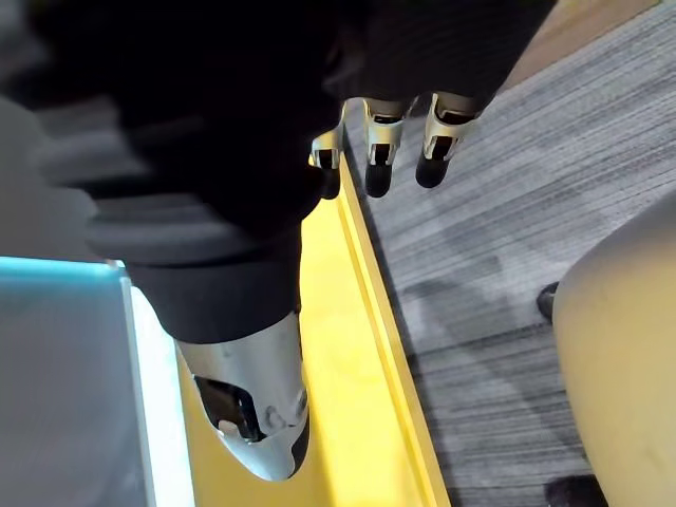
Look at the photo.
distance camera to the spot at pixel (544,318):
0.531 m
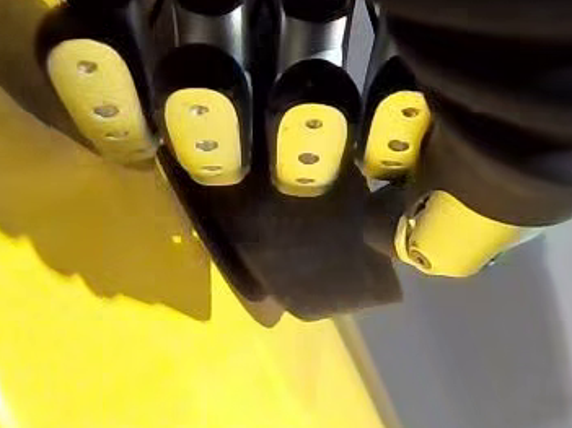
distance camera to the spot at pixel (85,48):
0.080 m
